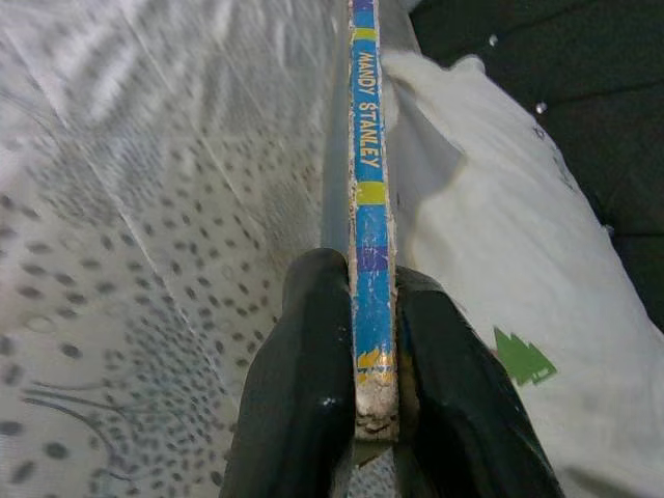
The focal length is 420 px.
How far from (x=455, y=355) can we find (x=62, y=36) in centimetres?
32.2

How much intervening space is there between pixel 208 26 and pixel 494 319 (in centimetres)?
37.4

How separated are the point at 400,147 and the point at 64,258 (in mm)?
360

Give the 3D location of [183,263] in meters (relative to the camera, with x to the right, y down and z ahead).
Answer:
(-0.090, 0.010, 0.251)

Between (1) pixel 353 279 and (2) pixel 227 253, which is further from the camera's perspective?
(2) pixel 227 253

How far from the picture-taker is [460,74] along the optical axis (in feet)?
1.832

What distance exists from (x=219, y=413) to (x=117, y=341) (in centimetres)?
6.4

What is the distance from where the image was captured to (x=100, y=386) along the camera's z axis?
187 mm

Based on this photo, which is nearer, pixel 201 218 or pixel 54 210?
pixel 54 210

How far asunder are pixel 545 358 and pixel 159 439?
0.838 feet

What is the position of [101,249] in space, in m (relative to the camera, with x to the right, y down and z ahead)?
(-0.121, 0.001, 0.219)

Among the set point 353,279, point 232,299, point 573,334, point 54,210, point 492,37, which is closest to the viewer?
point 353,279

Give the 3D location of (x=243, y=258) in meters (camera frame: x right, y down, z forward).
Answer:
(-0.063, 0.008, 0.289)

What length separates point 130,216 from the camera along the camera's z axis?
241 mm

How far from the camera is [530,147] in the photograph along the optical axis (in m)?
0.469

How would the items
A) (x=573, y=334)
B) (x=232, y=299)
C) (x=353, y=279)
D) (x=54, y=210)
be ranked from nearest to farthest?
(x=353, y=279) < (x=54, y=210) < (x=232, y=299) < (x=573, y=334)

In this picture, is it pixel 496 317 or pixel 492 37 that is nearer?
pixel 496 317

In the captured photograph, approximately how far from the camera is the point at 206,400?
0.221 metres

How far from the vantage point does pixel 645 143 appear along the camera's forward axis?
589 millimetres

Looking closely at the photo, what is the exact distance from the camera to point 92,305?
0.202m

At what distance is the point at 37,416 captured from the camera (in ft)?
0.548

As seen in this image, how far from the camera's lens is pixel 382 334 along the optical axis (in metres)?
0.069

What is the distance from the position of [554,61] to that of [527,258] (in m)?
0.588
